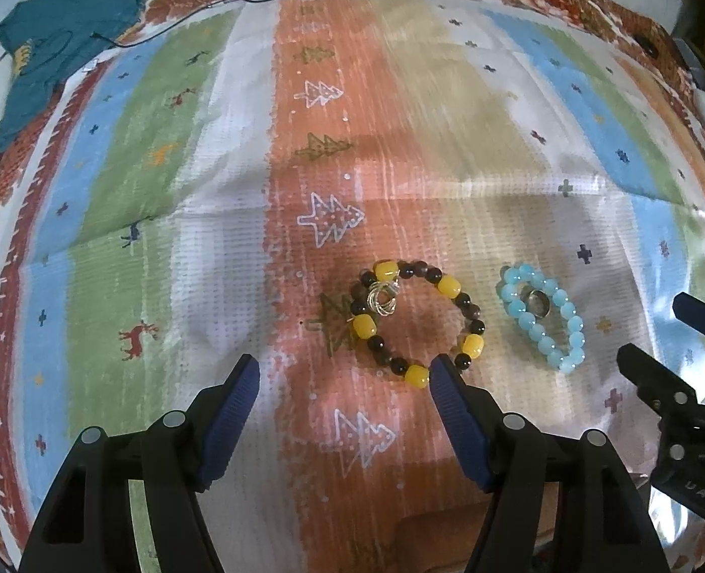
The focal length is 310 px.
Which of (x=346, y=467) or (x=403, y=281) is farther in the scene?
(x=403, y=281)

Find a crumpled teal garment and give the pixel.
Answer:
(67, 26)

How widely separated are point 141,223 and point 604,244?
36.0 centimetres

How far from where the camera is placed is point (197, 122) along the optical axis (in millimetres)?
222

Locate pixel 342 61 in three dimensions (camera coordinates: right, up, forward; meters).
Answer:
(-0.008, 0.222, 0.246)

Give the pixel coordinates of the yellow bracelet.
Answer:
(419, 324)

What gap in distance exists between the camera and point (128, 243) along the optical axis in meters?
0.18

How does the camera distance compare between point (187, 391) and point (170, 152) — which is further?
point (170, 152)

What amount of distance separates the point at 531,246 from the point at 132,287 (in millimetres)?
280

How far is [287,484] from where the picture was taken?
0.14m

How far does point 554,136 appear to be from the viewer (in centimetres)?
22.1

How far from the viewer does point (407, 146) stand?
0.696 ft

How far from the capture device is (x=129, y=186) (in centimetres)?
20.2

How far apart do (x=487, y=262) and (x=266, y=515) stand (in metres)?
0.20

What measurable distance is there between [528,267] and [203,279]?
21.1cm

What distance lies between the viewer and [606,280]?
0.18m

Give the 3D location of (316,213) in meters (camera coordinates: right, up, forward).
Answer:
(-0.023, 0.047, 0.194)

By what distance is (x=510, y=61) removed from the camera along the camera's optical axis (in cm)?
26.1
